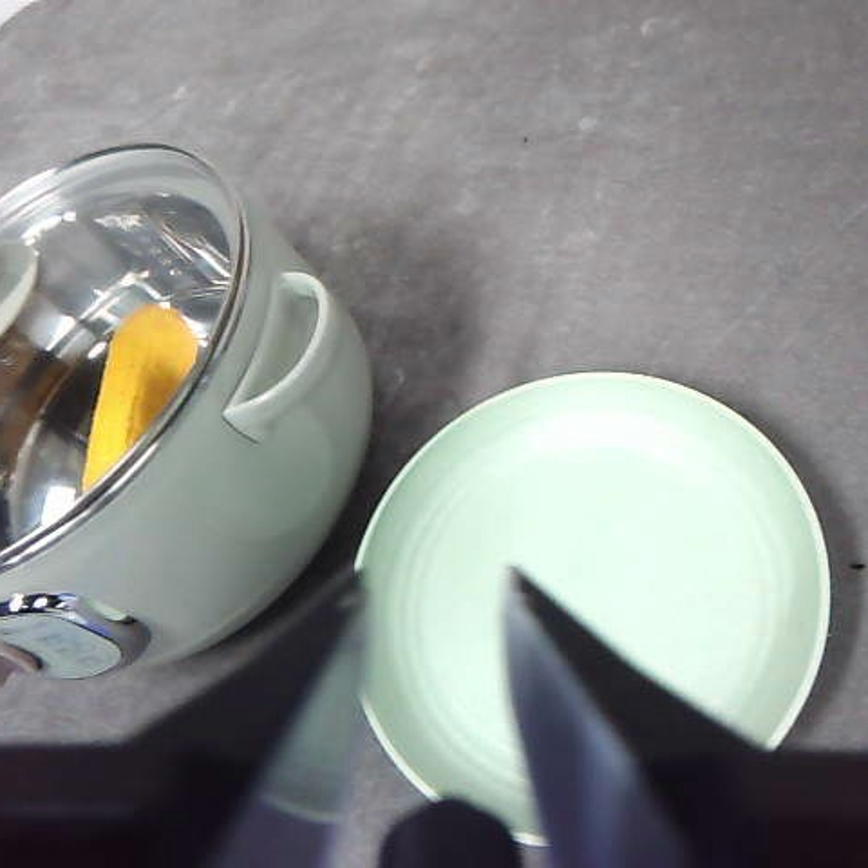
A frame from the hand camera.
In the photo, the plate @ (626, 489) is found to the right of the gripper.
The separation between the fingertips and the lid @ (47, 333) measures 406 mm.
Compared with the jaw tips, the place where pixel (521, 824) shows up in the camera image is lower.
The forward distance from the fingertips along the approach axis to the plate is 217 mm.
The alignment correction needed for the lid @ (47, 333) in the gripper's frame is 220 mm to the left and 44 mm down.
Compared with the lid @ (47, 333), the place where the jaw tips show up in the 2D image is lower.
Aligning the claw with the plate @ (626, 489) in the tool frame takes 85 mm to the right and 84 mm down.
